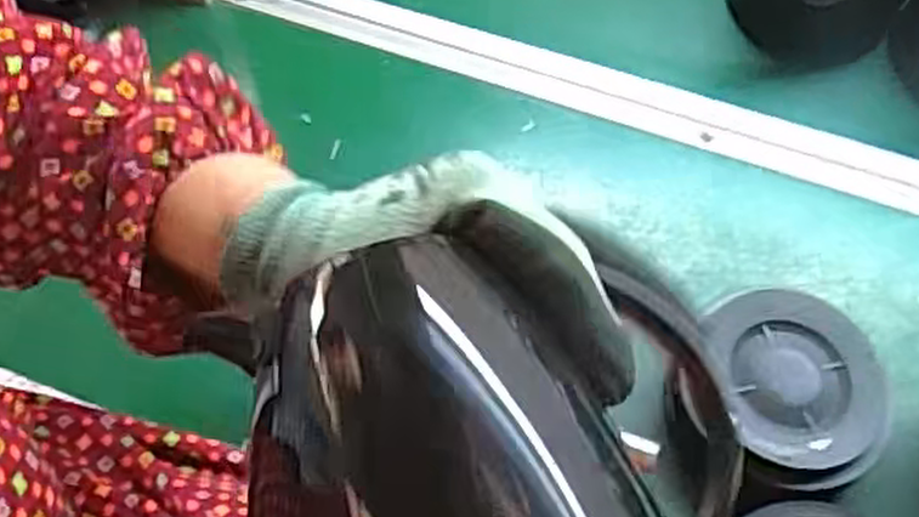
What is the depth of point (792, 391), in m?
0.53
